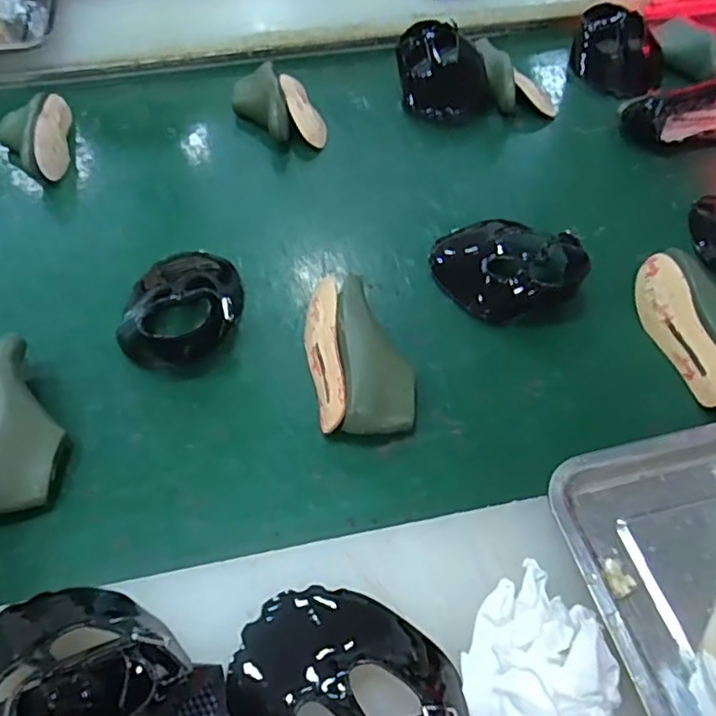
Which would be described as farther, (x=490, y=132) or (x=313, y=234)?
(x=490, y=132)

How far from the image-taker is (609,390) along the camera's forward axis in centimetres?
64.1

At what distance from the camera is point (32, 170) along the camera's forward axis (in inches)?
32.09

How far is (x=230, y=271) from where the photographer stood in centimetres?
71.5

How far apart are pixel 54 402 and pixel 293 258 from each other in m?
0.311

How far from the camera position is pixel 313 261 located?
2.460 ft

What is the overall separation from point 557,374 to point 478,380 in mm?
84

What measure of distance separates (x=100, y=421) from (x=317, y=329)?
0.237 metres

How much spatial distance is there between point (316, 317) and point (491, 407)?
0.204m

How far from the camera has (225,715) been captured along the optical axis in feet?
1.347

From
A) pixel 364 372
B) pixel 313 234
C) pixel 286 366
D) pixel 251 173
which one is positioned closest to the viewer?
pixel 364 372

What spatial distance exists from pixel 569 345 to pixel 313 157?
0.458 meters

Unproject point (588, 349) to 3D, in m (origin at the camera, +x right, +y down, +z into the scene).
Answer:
(0.251, -0.010, 0.673)

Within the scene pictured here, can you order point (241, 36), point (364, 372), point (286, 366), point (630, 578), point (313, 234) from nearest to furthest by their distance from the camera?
1. point (630, 578)
2. point (364, 372)
3. point (286, 366)
4. point (313, 234)
5. point (241, 36)

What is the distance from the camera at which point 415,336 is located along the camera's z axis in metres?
0.679

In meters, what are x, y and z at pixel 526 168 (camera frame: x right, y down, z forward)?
(0.238, -0.267, 0.871)

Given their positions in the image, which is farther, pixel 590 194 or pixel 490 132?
pixel 490 132

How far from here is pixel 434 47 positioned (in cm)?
94.2

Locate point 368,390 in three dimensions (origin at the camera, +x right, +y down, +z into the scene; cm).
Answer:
(1.0, 3.1, 58.7)

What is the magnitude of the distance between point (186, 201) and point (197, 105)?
218 mm

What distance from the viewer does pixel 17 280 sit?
75.2 cm

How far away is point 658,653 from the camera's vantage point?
1.431 ft
